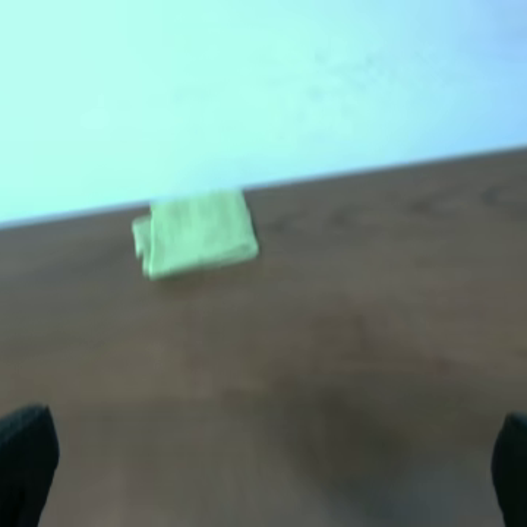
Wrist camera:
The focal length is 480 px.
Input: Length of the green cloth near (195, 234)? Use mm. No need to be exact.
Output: Based on the photo, the length of the green cloth near (195, 234) is estimated at 155 mm.
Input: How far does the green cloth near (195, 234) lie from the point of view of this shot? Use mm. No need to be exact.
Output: Looking through the camera, the green cloth near (195, 234) is about 628 mm away.
